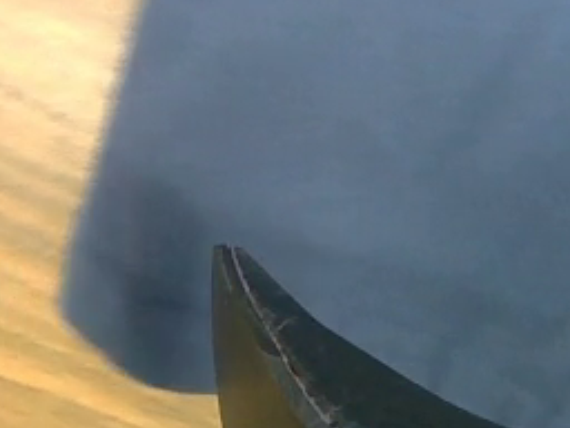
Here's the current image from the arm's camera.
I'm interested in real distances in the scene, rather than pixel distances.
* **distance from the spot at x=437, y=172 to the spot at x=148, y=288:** 6.8 cm
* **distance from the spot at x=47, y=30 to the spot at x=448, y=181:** 9.0 cm
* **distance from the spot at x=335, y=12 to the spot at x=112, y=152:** 5.6 cm
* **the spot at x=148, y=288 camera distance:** 19.9 cm
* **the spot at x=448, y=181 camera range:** 18.8 cm
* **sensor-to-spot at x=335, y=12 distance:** 17.8 cm
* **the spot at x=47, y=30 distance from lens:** 18.3 cm
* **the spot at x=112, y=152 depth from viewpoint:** 19.0 cm
